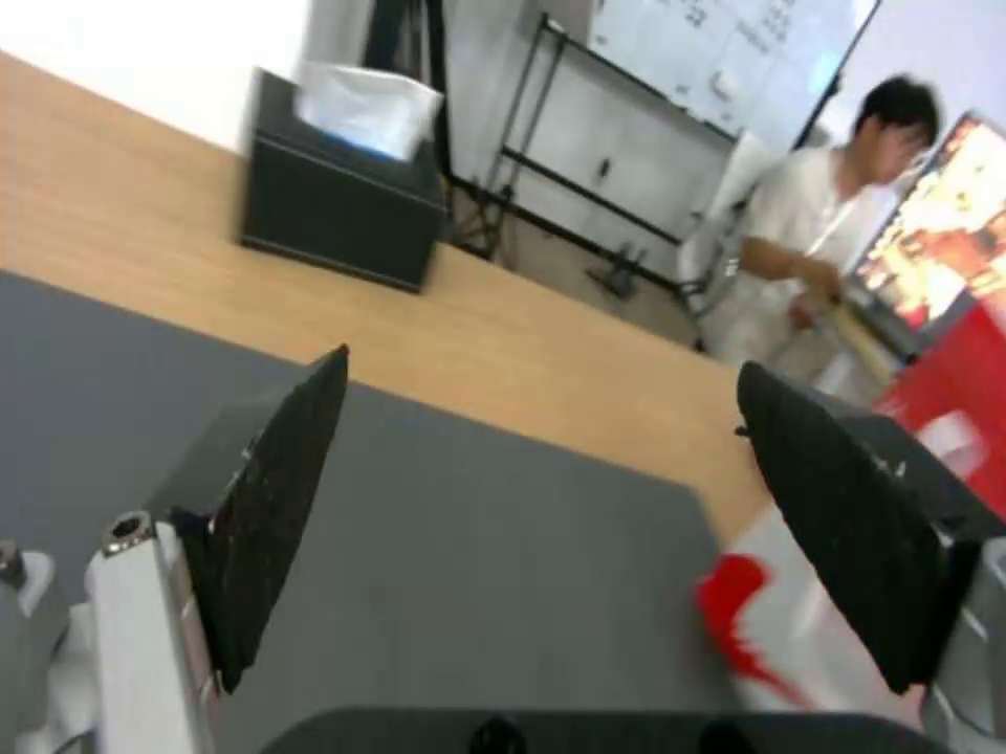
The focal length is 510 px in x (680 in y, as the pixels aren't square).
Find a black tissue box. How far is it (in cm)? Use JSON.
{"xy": [344, 207], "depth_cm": 50.8}
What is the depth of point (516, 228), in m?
3.057
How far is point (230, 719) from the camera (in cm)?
26.6
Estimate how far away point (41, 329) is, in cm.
35.0
